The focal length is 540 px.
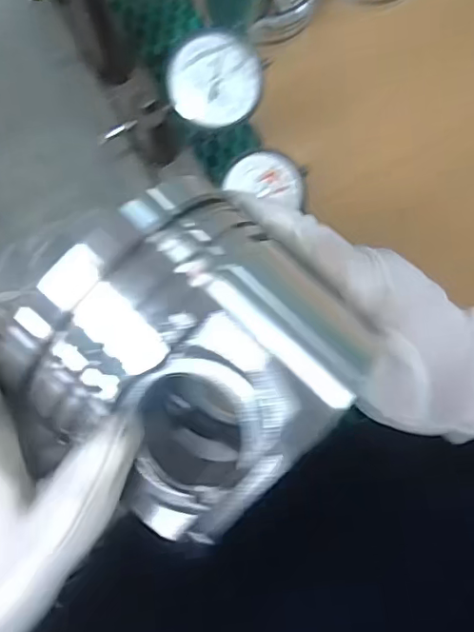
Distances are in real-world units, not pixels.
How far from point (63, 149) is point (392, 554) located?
12.79 inches

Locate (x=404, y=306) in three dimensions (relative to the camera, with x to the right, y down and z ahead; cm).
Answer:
(6.8, -0.4, 21.9)

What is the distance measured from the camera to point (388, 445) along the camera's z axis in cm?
31.5

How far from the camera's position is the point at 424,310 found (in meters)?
0.224

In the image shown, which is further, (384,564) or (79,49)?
(79,49)

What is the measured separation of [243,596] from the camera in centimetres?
30.3

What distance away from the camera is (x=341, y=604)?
30.2 cm

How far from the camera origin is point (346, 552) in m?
0.310

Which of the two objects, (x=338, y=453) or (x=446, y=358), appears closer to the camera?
(x=446, y=358)

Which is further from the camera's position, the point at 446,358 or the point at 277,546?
the point at 277,546

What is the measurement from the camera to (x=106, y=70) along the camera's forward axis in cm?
36.4

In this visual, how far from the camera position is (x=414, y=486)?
1.010 ft

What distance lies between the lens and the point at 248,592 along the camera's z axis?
305mm

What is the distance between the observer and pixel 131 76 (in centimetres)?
37.9

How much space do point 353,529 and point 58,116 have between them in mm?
321

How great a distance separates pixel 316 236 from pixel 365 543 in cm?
18.5

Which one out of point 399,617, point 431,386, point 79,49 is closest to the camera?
point 431,386

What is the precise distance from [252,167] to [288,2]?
8.89 inches

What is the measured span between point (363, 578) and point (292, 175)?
0.779 feet

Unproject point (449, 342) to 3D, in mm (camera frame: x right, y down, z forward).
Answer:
(88, 11, 222)

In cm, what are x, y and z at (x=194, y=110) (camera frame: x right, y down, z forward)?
(-2.4, -11.7, 30.4)

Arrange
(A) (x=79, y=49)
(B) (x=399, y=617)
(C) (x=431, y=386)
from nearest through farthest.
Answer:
(C) (x=431, y=386) < (B) (x=399, y=617) < (A) (x=79, y=49)

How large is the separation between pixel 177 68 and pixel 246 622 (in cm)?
30.4
